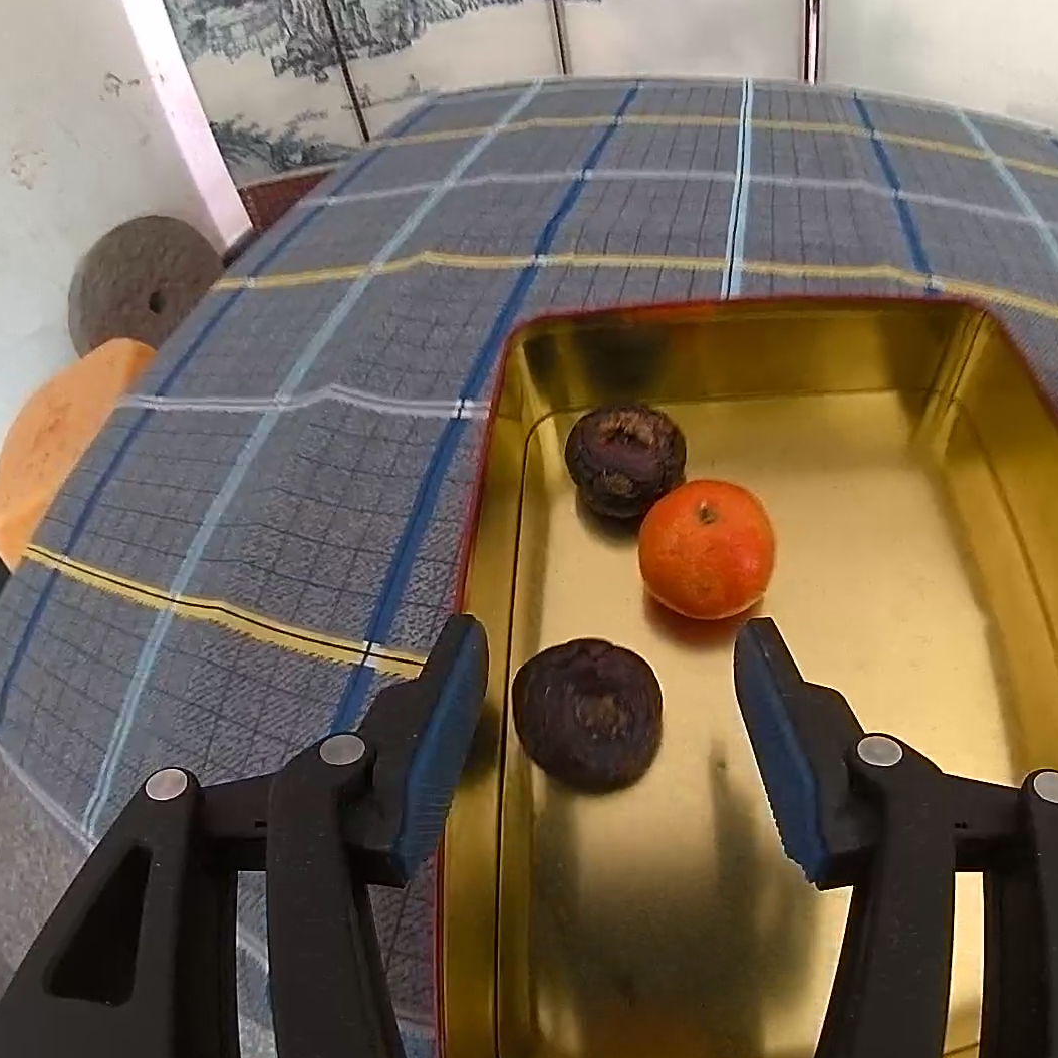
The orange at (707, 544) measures 3.8 centimetres across.
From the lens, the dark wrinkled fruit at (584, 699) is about 14.3 centimetres away.
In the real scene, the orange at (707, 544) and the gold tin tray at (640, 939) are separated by 10.9 centimetres, point to point.
